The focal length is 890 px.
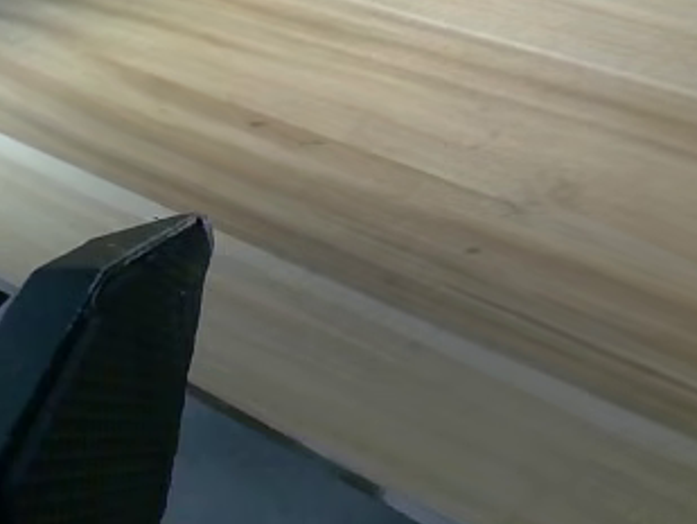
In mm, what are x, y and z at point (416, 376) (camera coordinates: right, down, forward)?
(22, 36, 285)

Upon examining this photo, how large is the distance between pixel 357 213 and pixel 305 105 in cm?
6.8

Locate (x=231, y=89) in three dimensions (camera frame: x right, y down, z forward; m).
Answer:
(-0.051, -0.076, 0.389)

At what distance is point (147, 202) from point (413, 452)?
0.15 metres

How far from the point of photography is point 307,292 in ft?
1.03

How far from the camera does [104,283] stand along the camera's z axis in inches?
3.06

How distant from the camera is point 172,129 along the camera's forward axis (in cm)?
38.0

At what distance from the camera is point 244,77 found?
392 millimetres

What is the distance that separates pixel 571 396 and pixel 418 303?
0.06 m

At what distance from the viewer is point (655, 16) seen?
366 millimetres

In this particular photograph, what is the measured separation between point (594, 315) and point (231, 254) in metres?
0.13

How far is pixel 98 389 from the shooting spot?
2.91 inches

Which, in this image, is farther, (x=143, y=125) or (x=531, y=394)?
(x=143, y=125)

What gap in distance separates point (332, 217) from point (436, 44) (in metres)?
0.10

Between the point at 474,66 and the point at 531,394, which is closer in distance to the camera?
the point at 531,394

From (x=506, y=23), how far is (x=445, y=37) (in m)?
0.03

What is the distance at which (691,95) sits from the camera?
33.5 cm

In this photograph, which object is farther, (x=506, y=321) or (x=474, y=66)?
(x=474, y=66)

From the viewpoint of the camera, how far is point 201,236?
104 mm

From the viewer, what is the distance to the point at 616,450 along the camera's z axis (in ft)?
0.84

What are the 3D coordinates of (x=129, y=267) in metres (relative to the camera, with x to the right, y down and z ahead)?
(-0.019, 0.000, 0.082)
